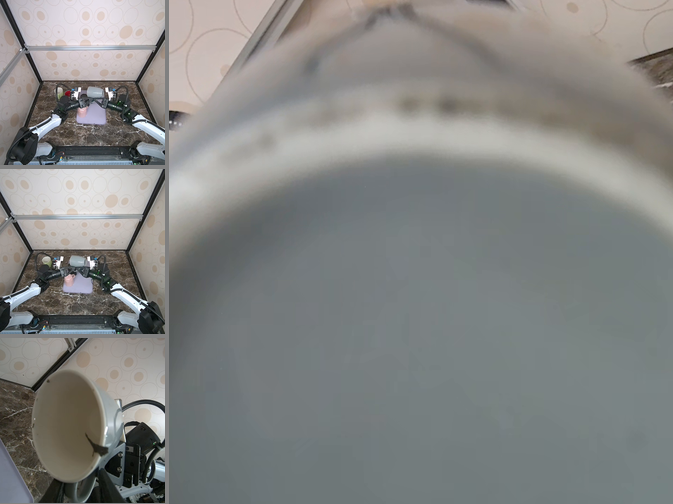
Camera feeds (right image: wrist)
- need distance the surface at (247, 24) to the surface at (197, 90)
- 4.3 inches
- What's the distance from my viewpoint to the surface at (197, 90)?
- 24.6 inches
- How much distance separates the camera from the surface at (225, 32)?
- 24.8 inches
